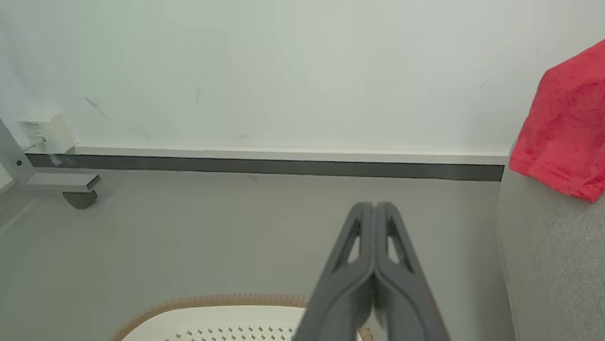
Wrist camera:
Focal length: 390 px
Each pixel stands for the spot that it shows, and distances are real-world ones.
- point 550,126 / point 107,80 distance: 887 millimeters
- point 550,126 z-depth: 332 millimeters
- lens-to-point 5,53 distance: 960 millimeters
- point 107,80 minus point 165,15 depth: 137 millimeters
- distance from point 321,165 to point 165,15: 412 millimeters
- point 31,103 depth from viewpoint: 1030 millimeters
- point 206,263–point 31,103 distance: 636 millimeters
- closest between point 206,263 and point 321,165: point 206,263
